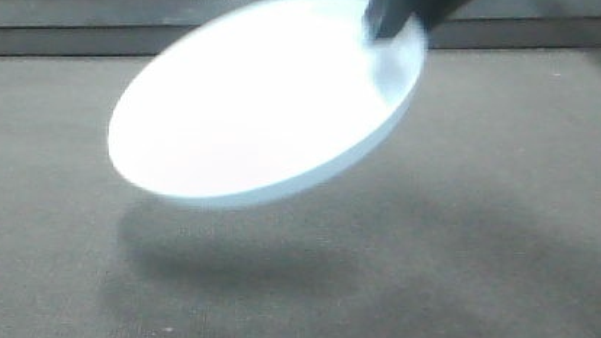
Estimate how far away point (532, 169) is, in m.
0.567
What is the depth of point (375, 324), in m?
0.355
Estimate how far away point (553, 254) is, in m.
0.423
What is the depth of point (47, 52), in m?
1.057
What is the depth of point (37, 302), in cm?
38.5
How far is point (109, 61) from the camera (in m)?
1.021
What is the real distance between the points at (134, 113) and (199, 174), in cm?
8.1
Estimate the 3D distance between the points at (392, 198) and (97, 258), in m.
0.218
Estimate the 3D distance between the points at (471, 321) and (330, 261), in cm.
9.2
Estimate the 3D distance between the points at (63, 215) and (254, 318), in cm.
19.7
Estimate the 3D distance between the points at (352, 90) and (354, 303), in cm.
12.1
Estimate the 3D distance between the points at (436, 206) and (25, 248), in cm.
27.8
